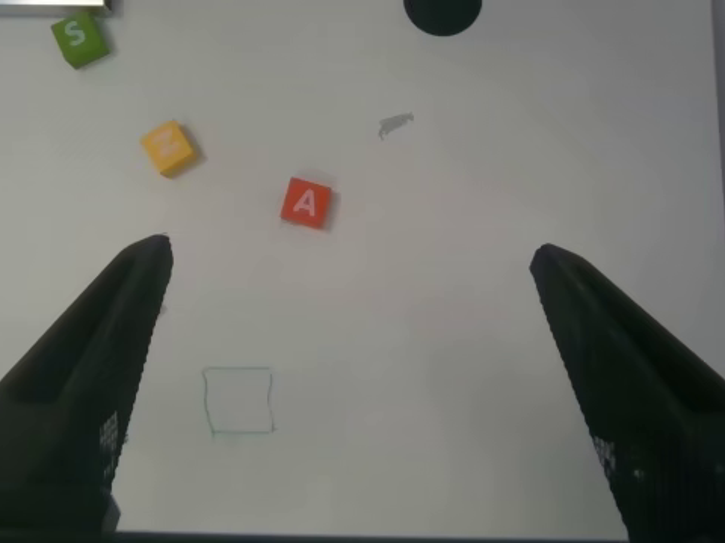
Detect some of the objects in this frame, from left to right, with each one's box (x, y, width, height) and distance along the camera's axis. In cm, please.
- green letter cube: [51, 12, 58, 57]; 35.3 cm
- yellow letter cube: [140, 121, 56, 55]; 35.1 cm
- red letter cube: [281, 178, 51, 51]; 34.8 cm

